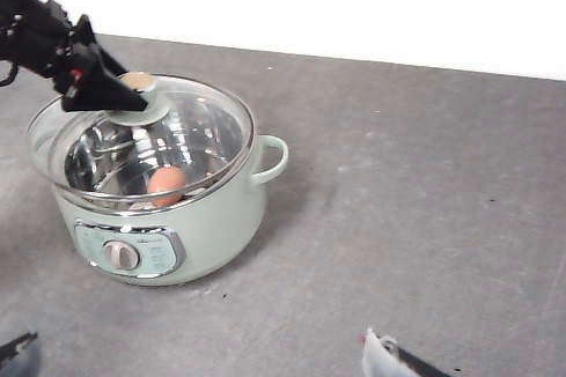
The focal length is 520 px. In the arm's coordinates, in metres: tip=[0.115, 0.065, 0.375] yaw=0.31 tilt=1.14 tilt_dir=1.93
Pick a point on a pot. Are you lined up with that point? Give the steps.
Pot: at (215, 242)
Going straight down, the gripper lands: below the image
Error right in the image ≈ -0.025 m
Error up in the image ≈ 0.311 m
Image right, in the arm's axes = (cos(yaw), sin(yaw)) = (cos(0.31), sin(0.31)) = (0.952, 0.305)
Image up, in the arm's axes = (-sin(yaw), cos(yaw)) = (-0.305, 0.952)
Move = error right × image right + error up × image up = -0.025 × (0.952, 0.305) + 0.311 × (-0.305, 0.952) = (-0.119, 0.288) m
New position = tip + move = (0.115, 0.065) + (-0.119, 0.288) = (-0.004, 0.353) m
Length of the move = √((-0.119)² + 0.288²) = 0.312 m
Lined up (within 0.02 m)? 0.312 ≥ 0.02, so no
